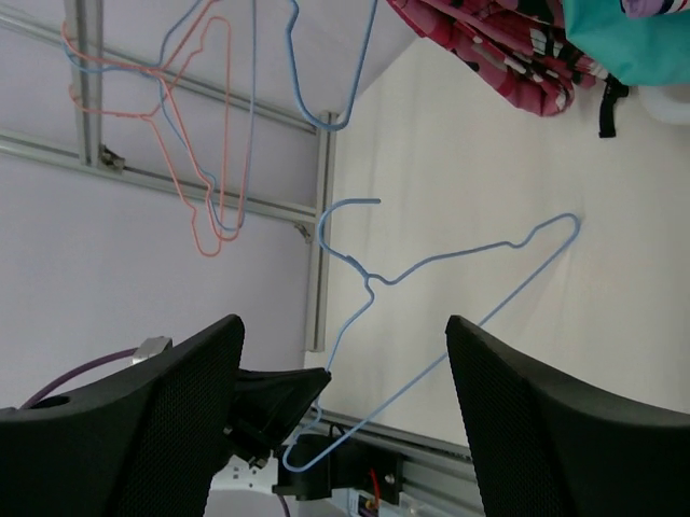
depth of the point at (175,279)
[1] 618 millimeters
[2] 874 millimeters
[2] 874 millimeters
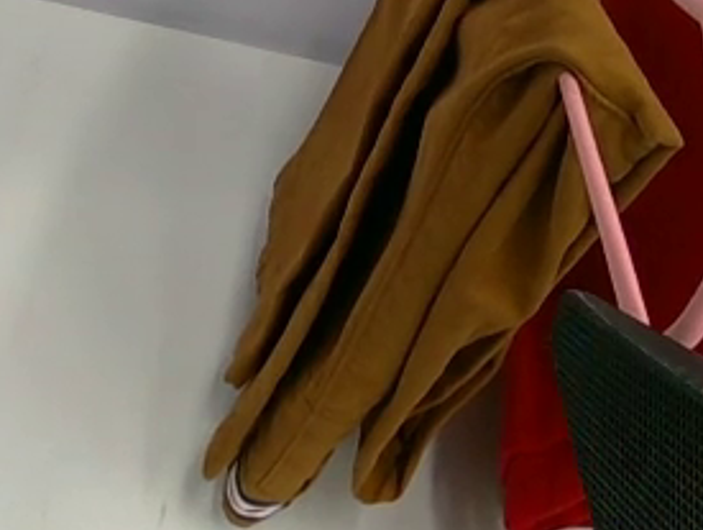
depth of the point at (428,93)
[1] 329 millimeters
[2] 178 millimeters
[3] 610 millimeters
[1] 329 millimeters
